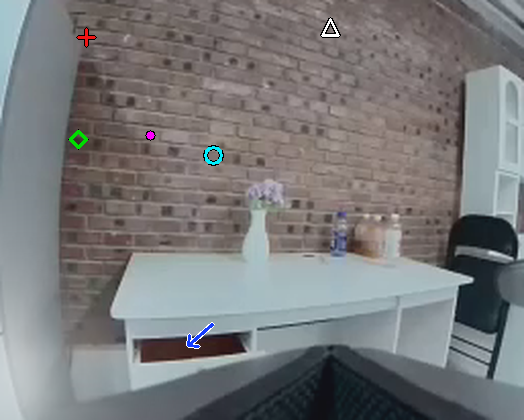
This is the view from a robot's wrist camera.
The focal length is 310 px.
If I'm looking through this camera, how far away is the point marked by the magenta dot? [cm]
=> 119.8
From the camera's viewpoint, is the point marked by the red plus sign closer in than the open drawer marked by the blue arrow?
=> No
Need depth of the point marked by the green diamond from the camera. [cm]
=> 111.9
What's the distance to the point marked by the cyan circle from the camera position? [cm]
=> 127.9
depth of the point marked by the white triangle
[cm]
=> 137.7
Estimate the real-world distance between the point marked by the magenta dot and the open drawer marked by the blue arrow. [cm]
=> 79.1
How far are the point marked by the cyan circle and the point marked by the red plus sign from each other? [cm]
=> 70.0
